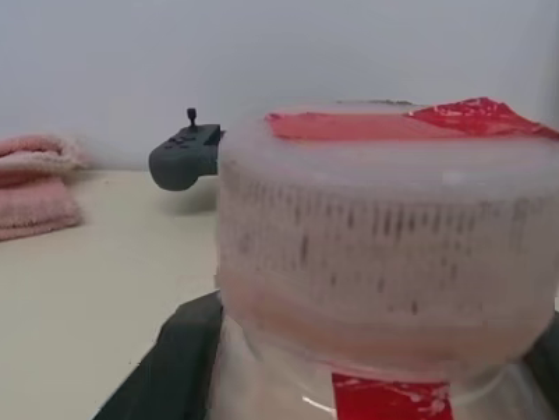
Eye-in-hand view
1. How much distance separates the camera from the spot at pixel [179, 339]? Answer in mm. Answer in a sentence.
Along the camera's viewing axis, the spot at pixel [179, 339] is 72 mm out.
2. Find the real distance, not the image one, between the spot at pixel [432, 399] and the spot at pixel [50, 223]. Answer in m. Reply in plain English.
Straight-line distance, the spot at pixel [432, 399] to the spot at pixel [50, 223]: 0.447 m.
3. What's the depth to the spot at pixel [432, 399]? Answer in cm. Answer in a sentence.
Looking through the camera, the spot at pixel [432, 399] is about 6.2 cm away.
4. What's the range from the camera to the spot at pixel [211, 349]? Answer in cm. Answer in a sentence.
The spot at pixel [211, 349] has a depth from the camera of 7.1 cm.
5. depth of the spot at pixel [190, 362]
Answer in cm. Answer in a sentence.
The spot at pixel [190, 362] lies at roughly 6.8 cm from the camera.
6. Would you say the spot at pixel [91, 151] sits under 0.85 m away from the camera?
yep
